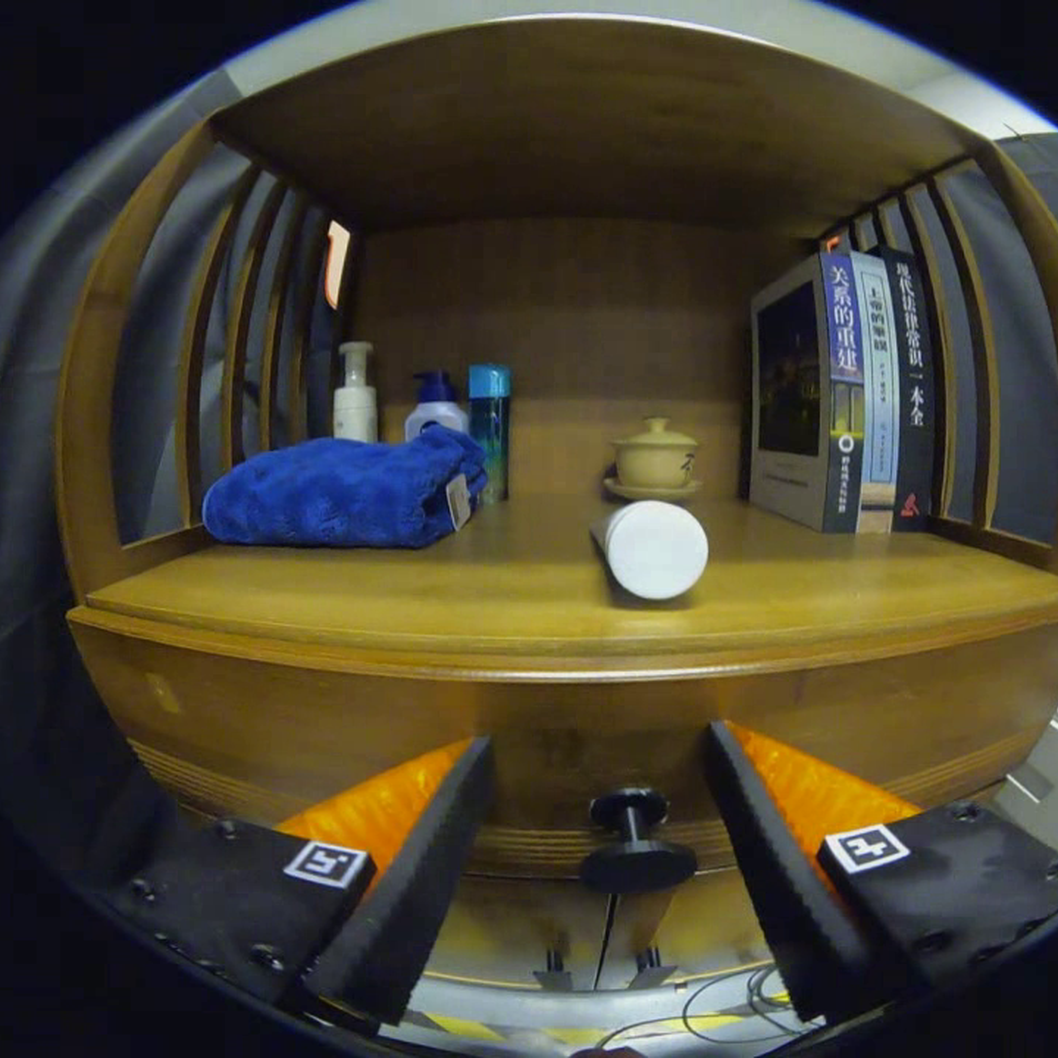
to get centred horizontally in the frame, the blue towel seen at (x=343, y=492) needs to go right.
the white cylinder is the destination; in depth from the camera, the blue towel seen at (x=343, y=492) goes closer
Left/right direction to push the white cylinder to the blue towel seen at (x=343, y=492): left.
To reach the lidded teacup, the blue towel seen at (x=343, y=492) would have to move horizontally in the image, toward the right.
